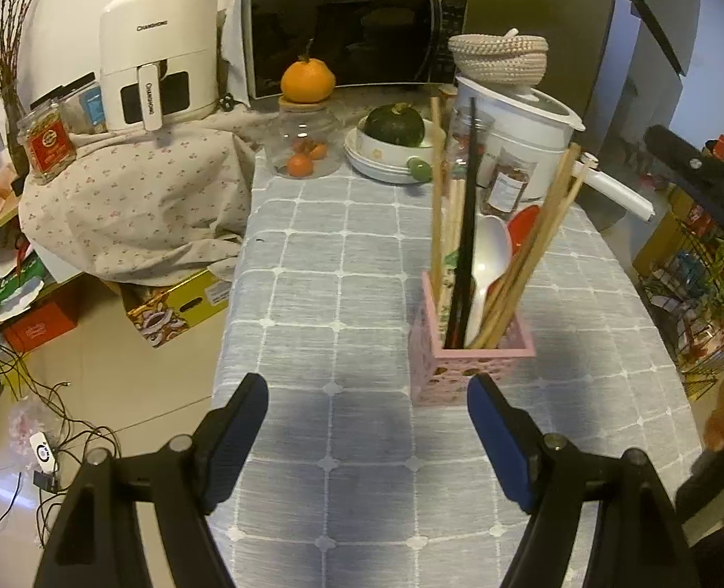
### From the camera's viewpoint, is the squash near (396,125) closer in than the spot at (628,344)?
no

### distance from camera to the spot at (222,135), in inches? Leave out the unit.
18.2

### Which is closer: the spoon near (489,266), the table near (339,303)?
spoon

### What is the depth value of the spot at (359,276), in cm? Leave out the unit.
36.3

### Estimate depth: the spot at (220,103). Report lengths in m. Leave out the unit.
0.492

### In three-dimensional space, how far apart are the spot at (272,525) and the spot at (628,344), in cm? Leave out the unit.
46.8

